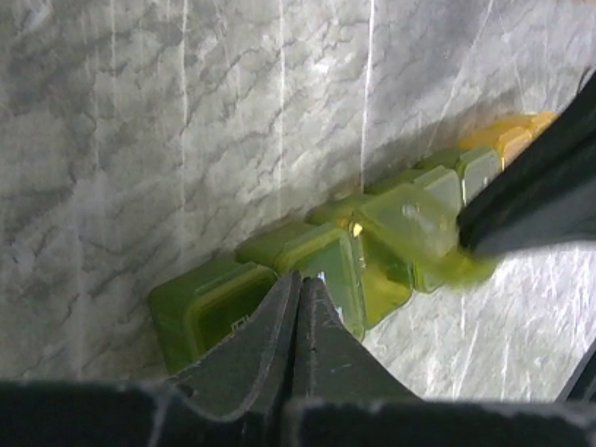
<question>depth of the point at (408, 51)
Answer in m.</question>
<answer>It's 0.213 metres away.</answer>
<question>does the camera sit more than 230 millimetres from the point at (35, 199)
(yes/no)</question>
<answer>No</answer>
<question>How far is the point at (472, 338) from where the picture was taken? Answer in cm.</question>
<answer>Somewhere near 27.8 centimetres.</answer>
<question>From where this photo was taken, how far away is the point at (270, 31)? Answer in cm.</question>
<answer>Its depth is about 16.7 centimetres.</answer>
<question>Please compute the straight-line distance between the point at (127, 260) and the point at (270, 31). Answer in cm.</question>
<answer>Best guess: 7.7 centimetres.</answer>
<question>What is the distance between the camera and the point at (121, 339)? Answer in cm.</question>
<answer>It's about 14.9 centimetres away.</answer>
